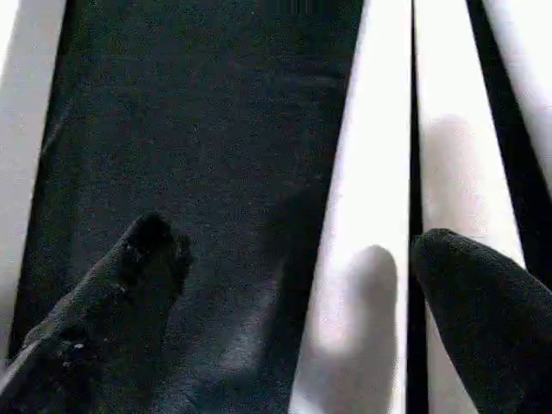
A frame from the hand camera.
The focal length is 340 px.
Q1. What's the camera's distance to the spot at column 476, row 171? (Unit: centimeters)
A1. 13.1 centimeters

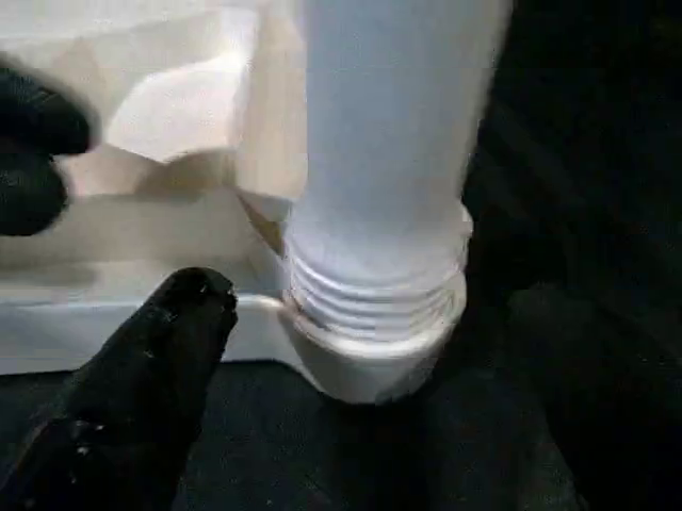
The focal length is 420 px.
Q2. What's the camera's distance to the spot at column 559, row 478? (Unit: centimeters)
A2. 16.7 centimeters

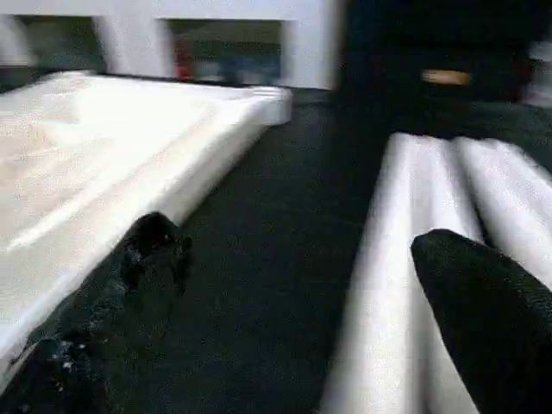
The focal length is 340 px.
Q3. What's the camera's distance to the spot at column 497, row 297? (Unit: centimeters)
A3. 6.3 centimeters

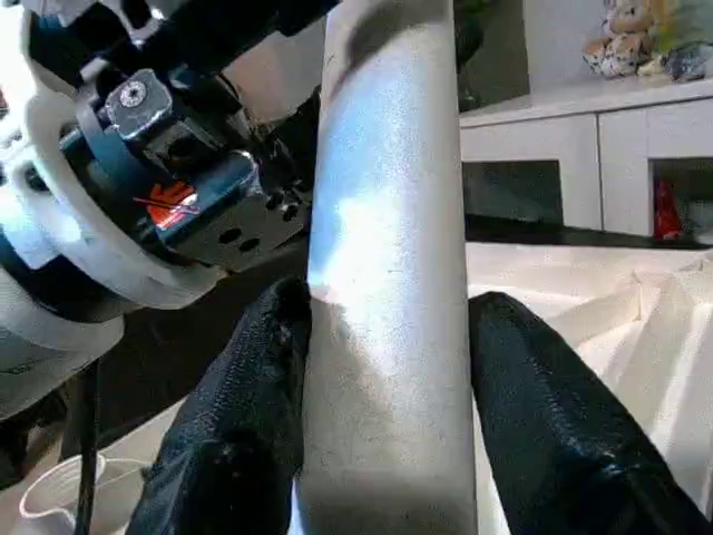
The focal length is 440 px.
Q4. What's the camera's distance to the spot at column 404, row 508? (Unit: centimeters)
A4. 8.4 centimeters

